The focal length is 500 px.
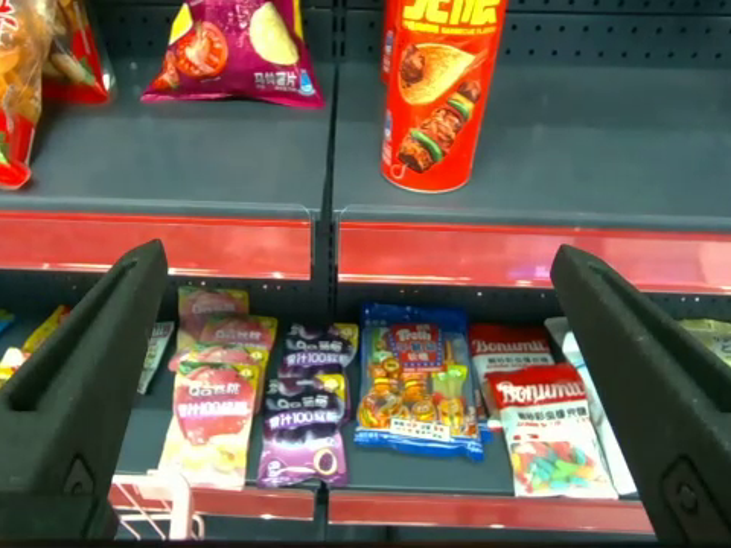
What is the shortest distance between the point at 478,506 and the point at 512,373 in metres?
0.184

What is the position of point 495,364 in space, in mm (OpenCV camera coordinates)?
(184, 131, 722)

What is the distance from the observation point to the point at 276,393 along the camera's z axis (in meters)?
0.674

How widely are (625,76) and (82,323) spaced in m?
0.590

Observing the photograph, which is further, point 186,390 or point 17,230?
point 186,390

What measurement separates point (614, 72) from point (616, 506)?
503 mm

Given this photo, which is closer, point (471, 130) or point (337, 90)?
point (471, 130)

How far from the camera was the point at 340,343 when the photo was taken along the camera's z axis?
734mm

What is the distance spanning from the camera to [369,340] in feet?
2.364

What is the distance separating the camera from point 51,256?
0.322 meters

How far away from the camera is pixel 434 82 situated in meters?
0.304

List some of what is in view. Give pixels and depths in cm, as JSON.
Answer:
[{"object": "red chip can", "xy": [437, 92], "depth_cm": 30.6}]

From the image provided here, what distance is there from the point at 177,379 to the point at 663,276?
1.852 feet

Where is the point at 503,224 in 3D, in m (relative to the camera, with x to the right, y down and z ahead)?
(0.087, -0.031, 0.323)

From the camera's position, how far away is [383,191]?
0.343m

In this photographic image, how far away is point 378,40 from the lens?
537 mm

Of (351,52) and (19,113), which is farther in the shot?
(351,52)

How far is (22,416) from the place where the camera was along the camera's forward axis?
71 mm
